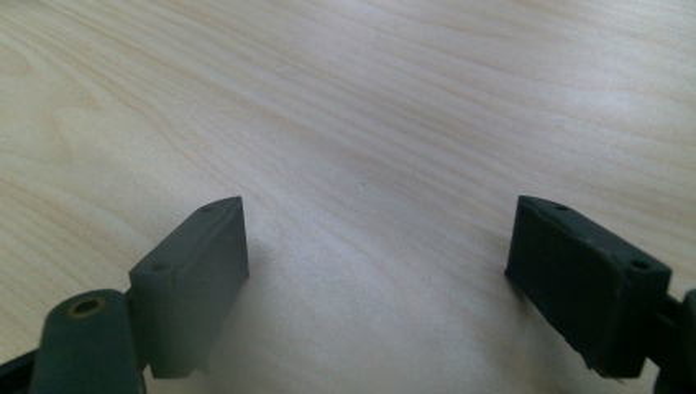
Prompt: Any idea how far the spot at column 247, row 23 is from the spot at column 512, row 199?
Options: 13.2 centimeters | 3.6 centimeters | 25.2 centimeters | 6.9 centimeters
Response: 13.2 centimeters

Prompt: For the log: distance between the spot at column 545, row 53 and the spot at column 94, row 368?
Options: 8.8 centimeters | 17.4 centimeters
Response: 17.4 centimeters

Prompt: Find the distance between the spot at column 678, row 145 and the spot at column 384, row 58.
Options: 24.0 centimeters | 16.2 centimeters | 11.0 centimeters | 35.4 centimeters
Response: 11.0 centimeters

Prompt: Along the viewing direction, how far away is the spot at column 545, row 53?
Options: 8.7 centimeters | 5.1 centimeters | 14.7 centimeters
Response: 14.7 centimeters

